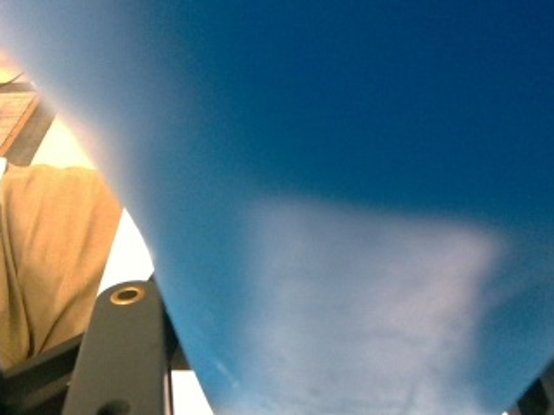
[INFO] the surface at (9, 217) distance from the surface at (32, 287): 60 mm
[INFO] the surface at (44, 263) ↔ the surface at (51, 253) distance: 9 mm
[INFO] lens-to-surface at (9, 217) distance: 304 mm
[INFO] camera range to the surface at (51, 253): 306 mm
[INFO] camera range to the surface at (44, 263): 303 mm
